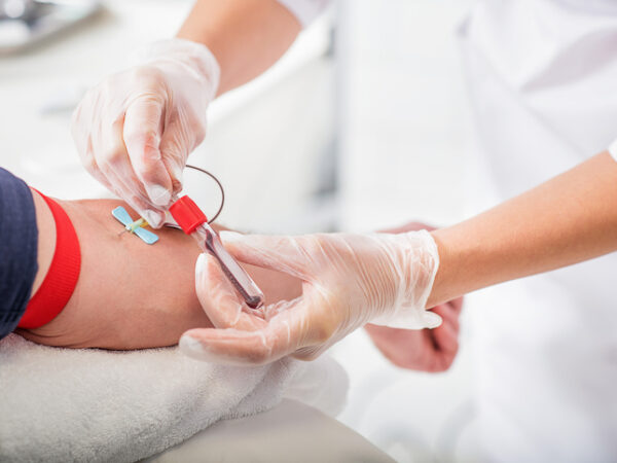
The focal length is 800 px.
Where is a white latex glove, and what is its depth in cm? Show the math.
Location: (324, 298)
Edge pixels: (182, 335), (437, 265)
Size in the image = √((437 − 182)² + (335 − 265)²) = 264 px
Real size ≈ 15.0 cm
Distance from the camera = focal length × real size / size in the image = 800 × 15.0 / 264 = 45.5 cm
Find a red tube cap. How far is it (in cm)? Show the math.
Location: (187, 214)
Edge pixels: (176, 201), (196, 226)
Size in the image = √((196 − 176)² + (226 − 201)²) = 32 px
Real size ≈ 1.9 cm
Distance from the camera = focal length × real size / size in the image = 800 × 1.9 / 32 = 47.5 cm
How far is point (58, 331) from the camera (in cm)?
42.9
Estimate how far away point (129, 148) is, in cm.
47.1
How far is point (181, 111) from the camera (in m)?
0.52
